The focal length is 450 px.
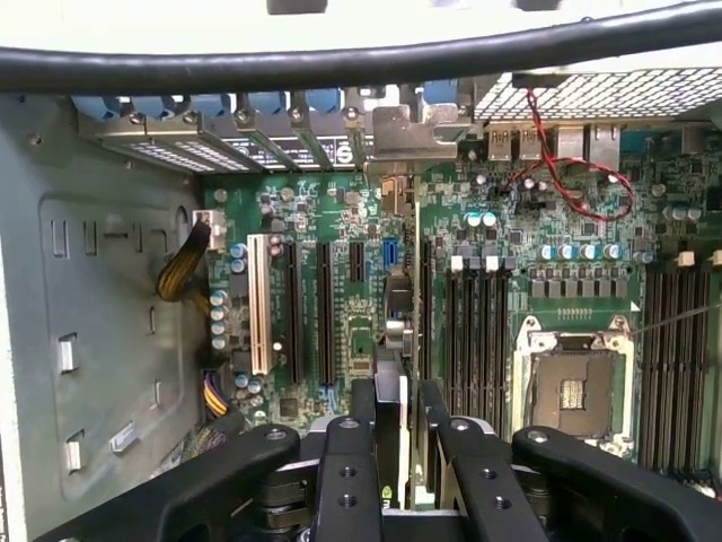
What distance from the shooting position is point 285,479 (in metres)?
0.098

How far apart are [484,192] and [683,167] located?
0.123 meters

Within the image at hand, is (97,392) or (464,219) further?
(464,219)

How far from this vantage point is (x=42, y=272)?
151 millimetres

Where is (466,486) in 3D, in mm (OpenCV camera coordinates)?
(20, 39, 82)

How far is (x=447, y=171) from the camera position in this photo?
0.893 feet

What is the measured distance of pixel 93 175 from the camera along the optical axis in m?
0.177

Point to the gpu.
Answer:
(397, 326)

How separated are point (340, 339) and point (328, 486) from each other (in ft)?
0.658

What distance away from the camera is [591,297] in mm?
276

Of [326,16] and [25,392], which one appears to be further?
[25,392]

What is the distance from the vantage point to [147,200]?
222mm

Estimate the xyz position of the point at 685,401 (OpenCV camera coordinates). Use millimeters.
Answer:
(208, 80, 280)

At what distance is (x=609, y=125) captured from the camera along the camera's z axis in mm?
237

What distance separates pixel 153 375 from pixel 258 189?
0.124 metres

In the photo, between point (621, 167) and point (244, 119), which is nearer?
point (244, 119)

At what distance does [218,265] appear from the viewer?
281 millimetres

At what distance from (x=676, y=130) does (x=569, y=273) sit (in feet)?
0.327
